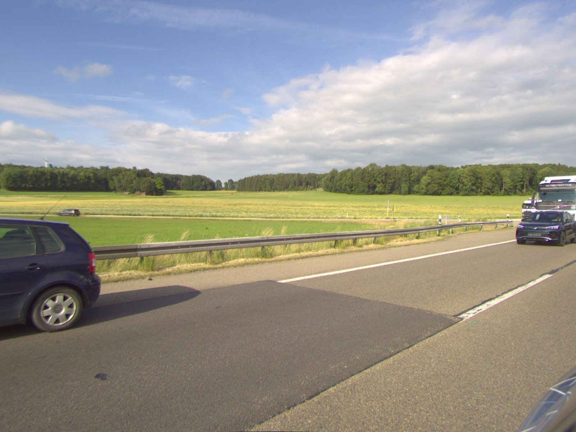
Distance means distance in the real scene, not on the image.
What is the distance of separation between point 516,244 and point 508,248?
7.79 feet

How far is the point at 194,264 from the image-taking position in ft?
31.4

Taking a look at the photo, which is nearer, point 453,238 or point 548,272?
point 548,272

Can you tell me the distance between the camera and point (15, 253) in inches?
187

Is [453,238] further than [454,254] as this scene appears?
Yes

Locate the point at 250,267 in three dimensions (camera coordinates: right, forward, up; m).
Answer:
(-1.05, 9.99, -1.38)

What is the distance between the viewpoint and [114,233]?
38923 millimetres

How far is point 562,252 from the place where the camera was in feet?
45.7

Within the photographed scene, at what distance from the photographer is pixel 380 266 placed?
33.5ft

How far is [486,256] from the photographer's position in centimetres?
1278

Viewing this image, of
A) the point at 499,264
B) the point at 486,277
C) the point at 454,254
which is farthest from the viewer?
the point at 454,254

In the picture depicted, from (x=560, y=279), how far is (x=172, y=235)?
33.4 meters

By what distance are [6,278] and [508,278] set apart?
935 centimetres

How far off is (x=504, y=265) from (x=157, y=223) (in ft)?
172

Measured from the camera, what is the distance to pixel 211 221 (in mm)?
61578

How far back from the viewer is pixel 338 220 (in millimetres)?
62529

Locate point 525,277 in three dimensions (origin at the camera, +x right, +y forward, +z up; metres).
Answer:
(5.52, 8.56, -1.37)

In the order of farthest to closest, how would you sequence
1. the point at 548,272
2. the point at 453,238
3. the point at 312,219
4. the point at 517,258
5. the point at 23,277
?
the point at 312,219 → the point at 453,238 → the point at 517,258 → the point at 548,272 → the point at 23,277

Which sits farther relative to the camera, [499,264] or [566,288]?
[499,264]

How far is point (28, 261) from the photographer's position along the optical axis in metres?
4.24

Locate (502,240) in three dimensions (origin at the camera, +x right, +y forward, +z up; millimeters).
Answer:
(11430, 19607, -1271)

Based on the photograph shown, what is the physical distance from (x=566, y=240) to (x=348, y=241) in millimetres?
10591

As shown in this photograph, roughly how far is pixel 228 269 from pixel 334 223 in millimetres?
50765
